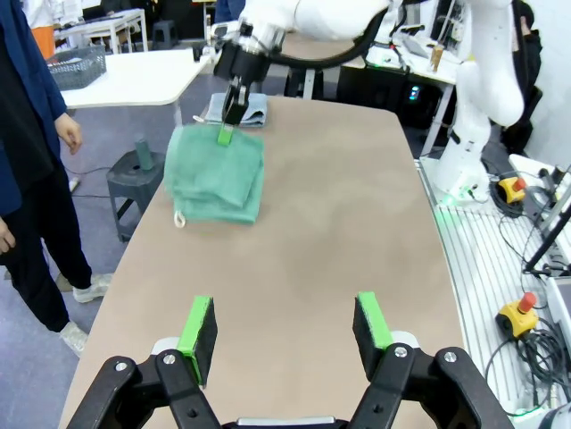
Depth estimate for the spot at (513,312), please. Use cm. 58.2
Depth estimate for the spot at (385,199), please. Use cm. 68.1
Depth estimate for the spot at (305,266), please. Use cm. 54.7
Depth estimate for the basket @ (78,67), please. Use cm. 101.7
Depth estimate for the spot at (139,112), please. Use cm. 268.5
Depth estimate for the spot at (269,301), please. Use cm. 49.6
